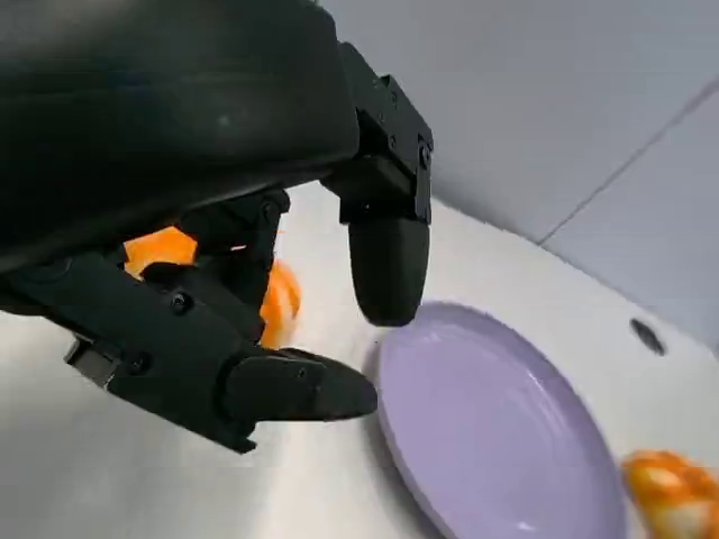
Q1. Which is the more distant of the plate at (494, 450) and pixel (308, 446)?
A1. the plate at (494, 450)

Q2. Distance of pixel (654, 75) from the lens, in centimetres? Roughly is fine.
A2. 47 centimetres

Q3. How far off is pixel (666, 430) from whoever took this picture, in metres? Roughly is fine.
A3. 0.42 metres

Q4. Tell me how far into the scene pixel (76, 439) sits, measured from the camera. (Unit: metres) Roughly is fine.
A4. 0.19 metres

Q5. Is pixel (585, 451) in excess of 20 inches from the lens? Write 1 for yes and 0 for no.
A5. 0

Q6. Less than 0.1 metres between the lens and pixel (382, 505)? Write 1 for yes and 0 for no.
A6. 0

